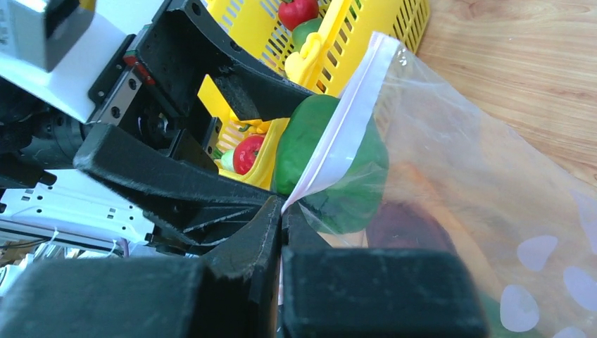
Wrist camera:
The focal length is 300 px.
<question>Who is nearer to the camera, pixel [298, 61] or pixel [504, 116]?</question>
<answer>pixel [298, 61]</answer>
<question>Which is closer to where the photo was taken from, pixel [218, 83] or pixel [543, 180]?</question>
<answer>pixel [218, 83]</answer>
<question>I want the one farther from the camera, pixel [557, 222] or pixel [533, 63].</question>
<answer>pixel [533, 63]</answer>
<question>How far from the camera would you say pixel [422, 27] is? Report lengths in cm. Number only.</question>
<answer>49.2</answer>
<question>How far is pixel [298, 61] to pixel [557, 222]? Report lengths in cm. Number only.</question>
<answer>28.5</answer>
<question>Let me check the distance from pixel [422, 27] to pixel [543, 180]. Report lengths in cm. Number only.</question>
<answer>31.8</answer>
